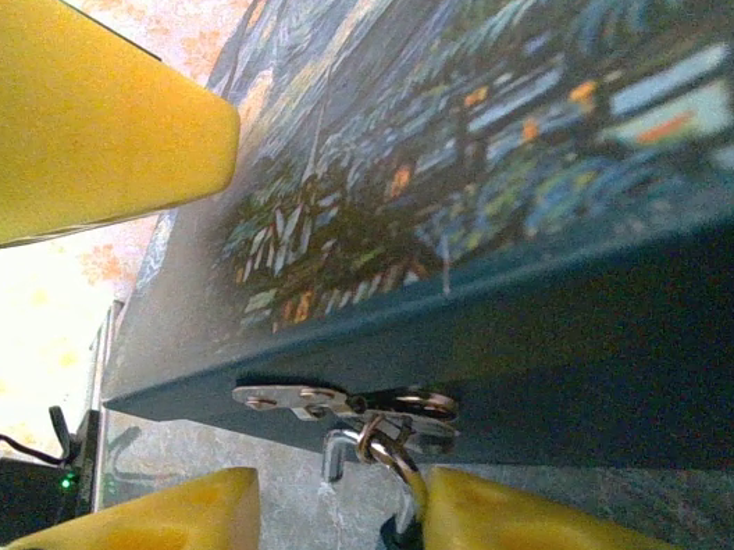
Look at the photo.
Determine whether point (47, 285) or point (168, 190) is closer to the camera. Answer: point (168, 190)
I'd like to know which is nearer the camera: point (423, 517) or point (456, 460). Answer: point (423, 517)
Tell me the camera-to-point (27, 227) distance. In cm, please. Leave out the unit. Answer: 9.9
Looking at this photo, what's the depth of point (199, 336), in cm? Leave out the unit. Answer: 8.4
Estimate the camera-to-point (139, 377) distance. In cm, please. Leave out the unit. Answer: 10.3
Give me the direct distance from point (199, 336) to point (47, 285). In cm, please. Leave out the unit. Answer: 67.2
